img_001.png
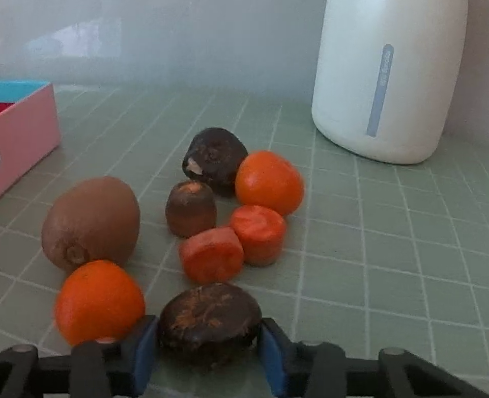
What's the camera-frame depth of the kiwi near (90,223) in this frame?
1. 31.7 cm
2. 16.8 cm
2
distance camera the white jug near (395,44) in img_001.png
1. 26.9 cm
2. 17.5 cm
1
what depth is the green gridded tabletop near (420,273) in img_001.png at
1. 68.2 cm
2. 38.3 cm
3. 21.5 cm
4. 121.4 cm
3
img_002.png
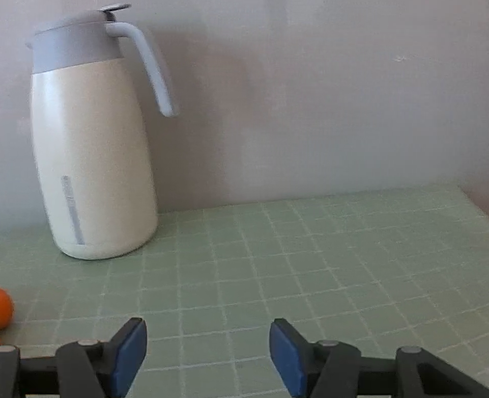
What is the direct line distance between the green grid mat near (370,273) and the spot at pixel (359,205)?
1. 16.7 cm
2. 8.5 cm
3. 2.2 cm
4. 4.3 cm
1
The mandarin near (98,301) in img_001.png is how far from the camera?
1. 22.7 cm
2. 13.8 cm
2
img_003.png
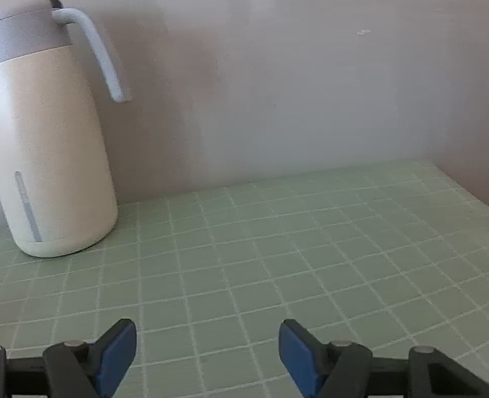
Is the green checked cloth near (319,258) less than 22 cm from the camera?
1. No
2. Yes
1
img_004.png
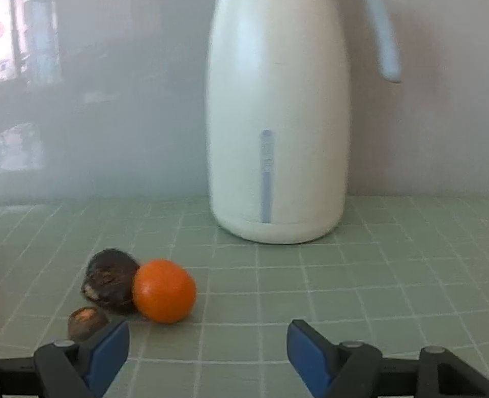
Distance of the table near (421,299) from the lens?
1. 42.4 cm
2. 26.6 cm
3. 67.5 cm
2
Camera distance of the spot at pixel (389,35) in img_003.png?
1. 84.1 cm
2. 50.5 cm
2
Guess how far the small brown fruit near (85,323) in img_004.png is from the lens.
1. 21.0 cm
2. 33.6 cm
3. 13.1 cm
1
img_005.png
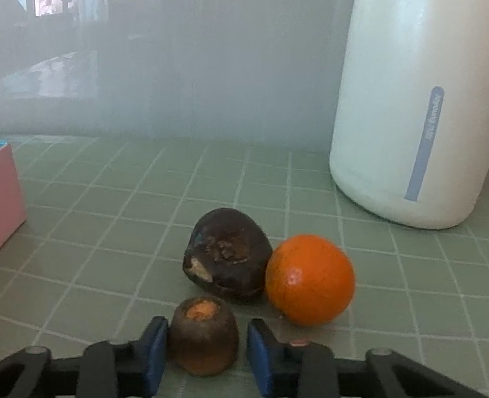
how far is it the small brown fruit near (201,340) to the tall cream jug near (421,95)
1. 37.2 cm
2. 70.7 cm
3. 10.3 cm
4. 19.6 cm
4
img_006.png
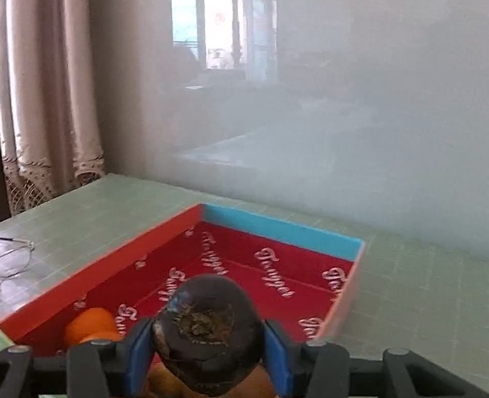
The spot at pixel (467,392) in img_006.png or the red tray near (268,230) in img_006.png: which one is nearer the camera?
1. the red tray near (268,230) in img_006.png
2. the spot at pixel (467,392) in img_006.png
2
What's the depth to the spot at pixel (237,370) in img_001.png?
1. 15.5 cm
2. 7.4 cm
1
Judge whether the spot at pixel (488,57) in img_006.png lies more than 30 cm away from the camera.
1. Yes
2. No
1
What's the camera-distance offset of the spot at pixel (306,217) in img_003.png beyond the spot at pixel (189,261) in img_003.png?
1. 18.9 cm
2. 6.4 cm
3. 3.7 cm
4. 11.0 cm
2
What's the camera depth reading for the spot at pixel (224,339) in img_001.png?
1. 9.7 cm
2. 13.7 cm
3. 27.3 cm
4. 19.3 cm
2
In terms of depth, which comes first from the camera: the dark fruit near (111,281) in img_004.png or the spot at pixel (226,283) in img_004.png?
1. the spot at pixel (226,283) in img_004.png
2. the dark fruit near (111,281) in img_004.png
2
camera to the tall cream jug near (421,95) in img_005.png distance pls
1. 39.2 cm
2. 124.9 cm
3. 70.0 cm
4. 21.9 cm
4
